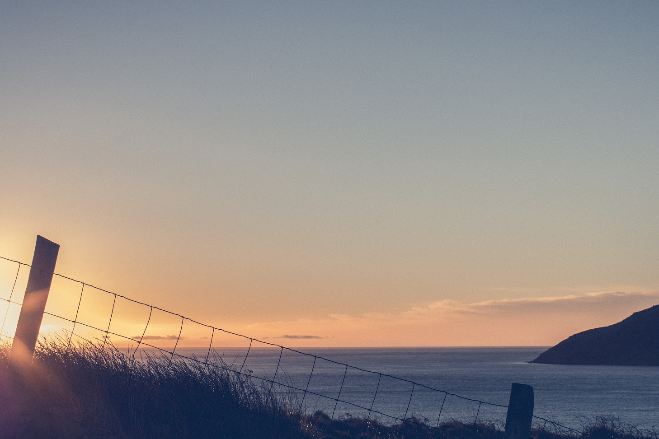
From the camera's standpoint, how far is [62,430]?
581 centimetres

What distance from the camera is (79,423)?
19.9 feet

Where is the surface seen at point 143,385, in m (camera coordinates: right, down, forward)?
(-2.26, 2.03, 7.18)

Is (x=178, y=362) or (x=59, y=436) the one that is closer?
(x=59, y=436)

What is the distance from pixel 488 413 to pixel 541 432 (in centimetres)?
2985

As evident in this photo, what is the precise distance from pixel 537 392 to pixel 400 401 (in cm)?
2860

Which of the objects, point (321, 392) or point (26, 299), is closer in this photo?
point (26, 299)

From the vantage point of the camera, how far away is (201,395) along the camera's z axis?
7314 mm

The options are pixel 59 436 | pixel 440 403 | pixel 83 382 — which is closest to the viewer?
pixel 59 436

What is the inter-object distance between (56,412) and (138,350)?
179cm

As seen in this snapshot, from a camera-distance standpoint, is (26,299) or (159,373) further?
(159,373)

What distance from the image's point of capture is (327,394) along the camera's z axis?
6732 cm

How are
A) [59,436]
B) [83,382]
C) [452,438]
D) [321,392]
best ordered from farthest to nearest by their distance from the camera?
[321,392]
[452,438]
[83,382]
[59,436]

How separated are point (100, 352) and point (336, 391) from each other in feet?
216

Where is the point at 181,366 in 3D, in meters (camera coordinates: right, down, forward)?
(-1.92, 1.94, 7.72)

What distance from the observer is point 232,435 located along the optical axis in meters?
6.90

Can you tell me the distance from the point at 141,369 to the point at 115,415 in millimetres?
1172

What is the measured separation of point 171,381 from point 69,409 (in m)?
1.32

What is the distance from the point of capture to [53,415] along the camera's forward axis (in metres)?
6.00

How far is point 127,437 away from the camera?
6.14 meters

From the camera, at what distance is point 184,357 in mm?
7906

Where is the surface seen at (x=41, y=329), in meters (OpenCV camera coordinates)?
(-3.46, 1.33, 7.18)

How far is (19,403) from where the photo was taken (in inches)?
239
